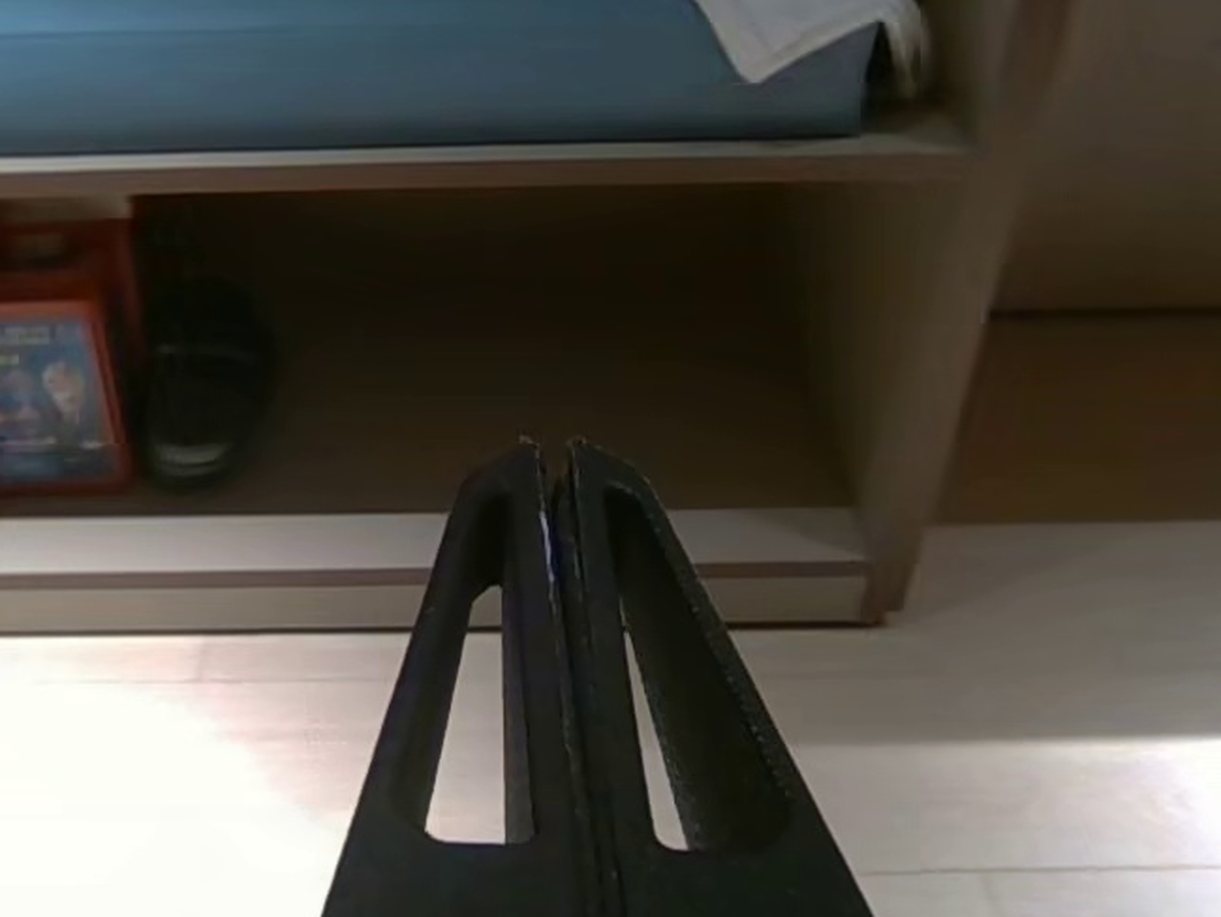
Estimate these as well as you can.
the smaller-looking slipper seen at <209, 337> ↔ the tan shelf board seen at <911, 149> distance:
646 mm
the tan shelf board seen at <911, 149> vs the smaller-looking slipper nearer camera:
the tan shelf board
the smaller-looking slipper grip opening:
114 mm
